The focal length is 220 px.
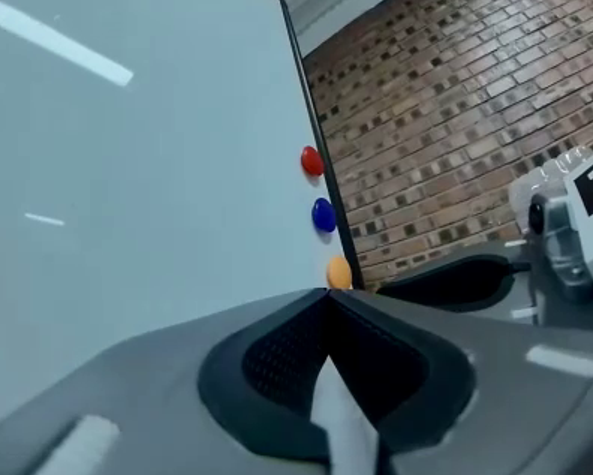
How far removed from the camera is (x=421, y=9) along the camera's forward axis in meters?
0.60

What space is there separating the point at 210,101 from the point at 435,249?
0.84m

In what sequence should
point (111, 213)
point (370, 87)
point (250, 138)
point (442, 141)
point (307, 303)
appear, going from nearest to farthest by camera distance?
1. point (111, 213)
2. point (307, 303)
3. point (250, 138)
4. point (442, 141)
5. point (370, 87)

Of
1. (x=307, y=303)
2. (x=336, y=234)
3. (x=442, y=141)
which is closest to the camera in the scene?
(x=307, y=303)

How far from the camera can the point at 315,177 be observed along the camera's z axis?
199 millimetres

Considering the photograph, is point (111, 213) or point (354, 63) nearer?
point (111, 213)

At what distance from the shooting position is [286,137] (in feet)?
0.58

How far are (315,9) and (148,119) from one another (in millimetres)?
1756

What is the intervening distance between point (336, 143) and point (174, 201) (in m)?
1.00

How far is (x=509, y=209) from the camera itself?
557 mm

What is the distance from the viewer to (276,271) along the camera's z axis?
14.8cm

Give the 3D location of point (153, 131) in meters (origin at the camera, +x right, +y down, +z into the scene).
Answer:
(-0.067, -0.044, 0.087)

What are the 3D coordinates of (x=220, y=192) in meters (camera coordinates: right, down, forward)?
(-0.040, -0.022, 0.115)

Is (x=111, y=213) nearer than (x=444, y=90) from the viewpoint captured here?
Yes

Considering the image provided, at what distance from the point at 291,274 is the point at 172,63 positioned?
150mm

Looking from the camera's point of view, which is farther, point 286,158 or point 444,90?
point 444,90

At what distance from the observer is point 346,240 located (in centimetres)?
21.4

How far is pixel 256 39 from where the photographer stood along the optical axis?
0.17m

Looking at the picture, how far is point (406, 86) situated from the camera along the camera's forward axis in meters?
0.72

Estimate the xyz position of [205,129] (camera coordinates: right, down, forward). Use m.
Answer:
(-0.052, -0.057, 0.112)

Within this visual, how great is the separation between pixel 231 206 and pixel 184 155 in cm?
4.0

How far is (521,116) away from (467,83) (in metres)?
0.24

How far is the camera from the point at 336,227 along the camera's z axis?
193 mm
